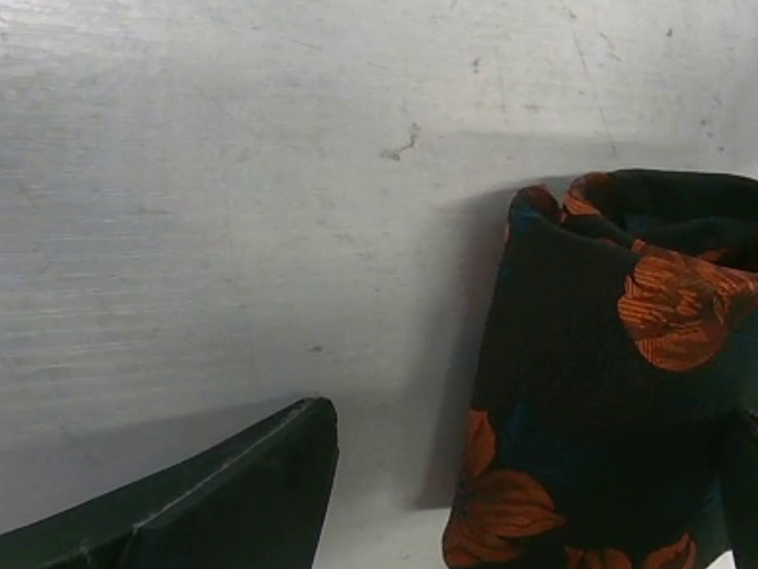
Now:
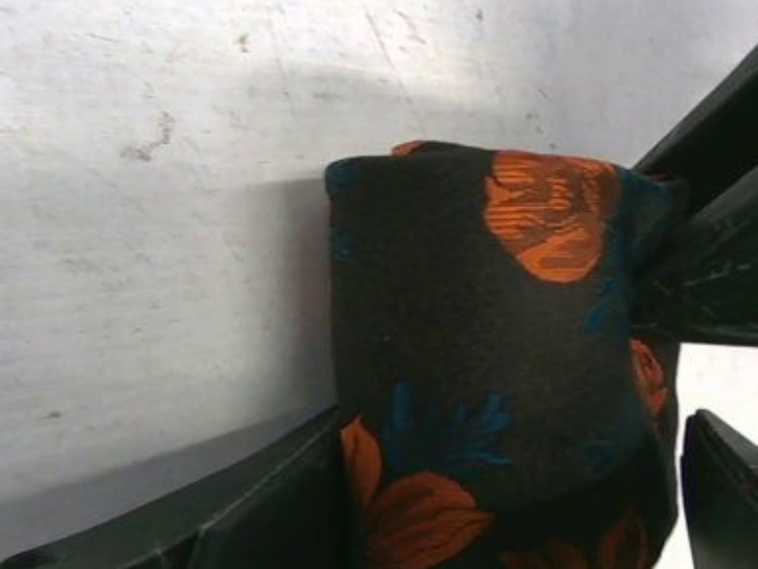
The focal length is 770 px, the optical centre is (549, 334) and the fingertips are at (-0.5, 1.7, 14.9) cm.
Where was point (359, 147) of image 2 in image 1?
[553, 152]
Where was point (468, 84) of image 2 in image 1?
[652, 95]
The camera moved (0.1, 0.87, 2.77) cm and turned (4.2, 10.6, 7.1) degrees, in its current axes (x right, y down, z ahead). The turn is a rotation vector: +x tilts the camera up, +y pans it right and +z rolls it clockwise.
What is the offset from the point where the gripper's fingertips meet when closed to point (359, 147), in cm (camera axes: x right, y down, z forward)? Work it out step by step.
In image 1: (553, 152)
Lens distortion: small
With the camera's turn undone = (553, 152) rotated by (-4.2, -10.6, -7.1) degrees = (391, 218)
Disparity in y = 218 − 147 = 71 px
Pixels from centre = 218 − 334 = -116 px
Depth = (focal length × move down − pixels from centre × move ahead) ÷ disparity = (770 × 0.87 − (-116) × 2.77) ÷ 71 = (669.9 − (-321.32)) ÷ 71 = 991.22 ÷ 71 = 14.0 cm
Right of the camera = (x − centre x) × depth ÷ focal length = (359 − 549) × 14.0 ÷ 770 = -3.5 cm
Down from the camera = (y − centre y) × depth ÷ focal length = (147 − 334) × 14.0 ÷ 770 = -3.4 cm
Offset = (right, down, depth) − fingertips = (-3.5, -3.4, 14.0) − (-0.5, 1.7, 14.9) = (-3.0, -5.1, -0.9) cm
Between the fingers? no
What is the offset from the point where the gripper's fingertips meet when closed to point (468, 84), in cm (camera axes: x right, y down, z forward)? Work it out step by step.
In image 1: (652, 95)
Lens distortion: small
With the camera's turn undone = (652, 95) rotated by (-4.2, -10.6, -7.1) degrees = (482, 155)
Disparity in y = 155 − 84 = 71 px
Pixels from centre = 155 − 334 = -179 px
Depth = (focal length × move down − pixels from centre × move ahead) ÷ disparity = (770 × 0.87 − (-179) × 2.77) ÷ 71 = (669.9 − (-495.83)) ÷ 71 = 1165.73 ÷ 71 = 16.4 cm
Right of the camera = (x − centre x) × depth ÷ focal length = (468 − 549) × 16.4 ÷ 770 = -1.7 cm
Down from the camera = (y − centre y) × depth ÷ focal length = (84 − 334) × 16.4 ÷ 770 = -5.3 cm
Offset = (right, down, depth) − fingertips = (-1.7, -5.3, 16.4) − (-0.5, 1.7, 14.9) = (-1.2, -7.0, 1.5) cm
Between the fingers? no
